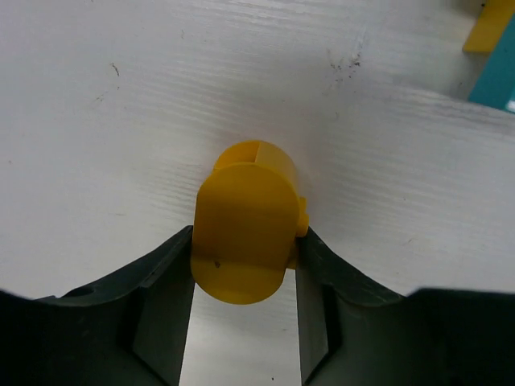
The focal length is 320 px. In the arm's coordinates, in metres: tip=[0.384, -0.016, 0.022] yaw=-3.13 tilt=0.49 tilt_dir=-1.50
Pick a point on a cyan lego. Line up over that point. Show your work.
Cyan lego: at (495, 80)
Where the gripper would land: (242, 233)
Offset right in the picture ~ 0.077 m
Offset up in the picture ~ 0.069 m
Picture right, in the arm's axes = (cos(yaw), sin(yaw)) = (cos(-3.13), sin(-3.13)) = (-1.000, -0.012)
Picture up, in the arm's axes = (-sin(yaw), cos(yaw)) = (0.012, -1.000)
Move = offset right * picture right + offset up * picture up = 0.077 * (-1.000, -0.012) + 0.069 * (0.012, -1.000) = (-0.076, -0.070) m
New position = tip + move = (0.384, -0.016) + (-0.076, -0.070) = (0.308, -0.086) m
Length of the move = sqrt((-0.076)**2 + (-0.070)**2) = 0.103 m
Already lined up (within 0.02 m)? 0.103 >= 0.02, so no
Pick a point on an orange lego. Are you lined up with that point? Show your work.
Orange lego: at (242, 229)
Where the gripper would land: (242, 233)
Offset right in the picture ~ 0.002 m
Offset up in the picture ~ 0.017 m
Picture right, in the arm's axes = (cos(yaw), sin(yaw)) = (cos(-3.13), sin(-3.13)) = (-1.000, -0.012)
Picture up, in the arm's axes = (-sin(yaw), cos(yaw)) = (0.012, -1.000)
Move = offset right * picture right + offset up * picture up = 0.002 * (-1.000, -0.012) + 0.017 * (0.012, -1.000) = (-0.002, -0.017) m
New position = tip + move = (0.384, -0.016) + (-0.002, -0.017) = (0.382, -0.033) m
Length of the move = sqrt((-0.002)**2 + (-0.017)**2) = 0.017 m
Lined up (within 0.02 m)? 0.017 < 0.02, so yes
